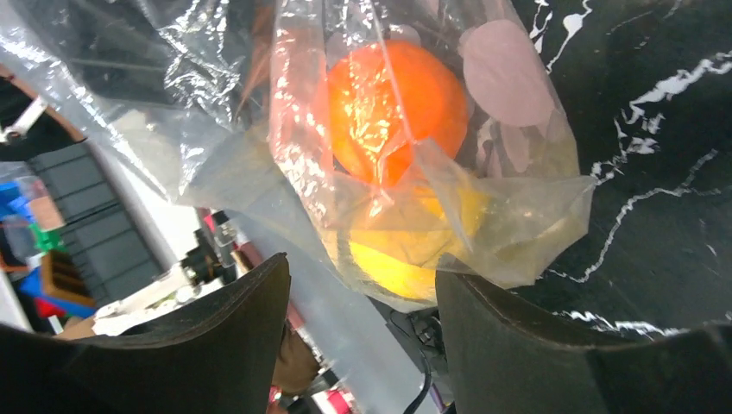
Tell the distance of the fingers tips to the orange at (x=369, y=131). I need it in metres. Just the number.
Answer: 0.05
